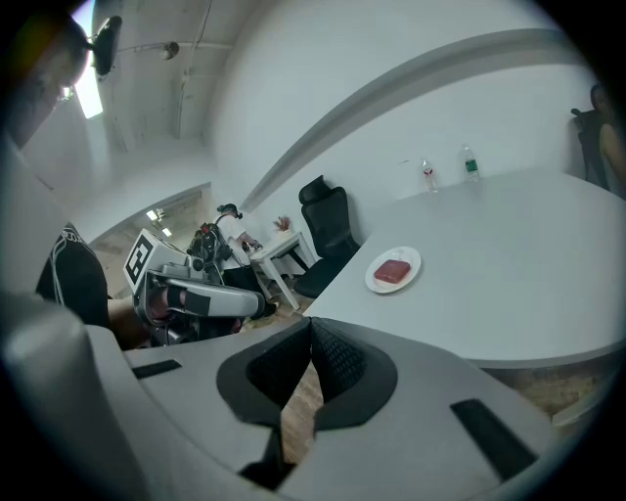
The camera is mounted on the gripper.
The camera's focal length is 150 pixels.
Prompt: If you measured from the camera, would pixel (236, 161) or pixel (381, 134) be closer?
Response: pixel (381, 134)

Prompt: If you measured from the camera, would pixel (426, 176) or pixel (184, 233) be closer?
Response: pixel (426, 176)

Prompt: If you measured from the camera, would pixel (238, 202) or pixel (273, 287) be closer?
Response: pixel (238, 202)

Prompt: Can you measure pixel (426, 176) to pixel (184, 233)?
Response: 5.78 metres

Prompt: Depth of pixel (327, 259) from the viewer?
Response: 1.39 metres

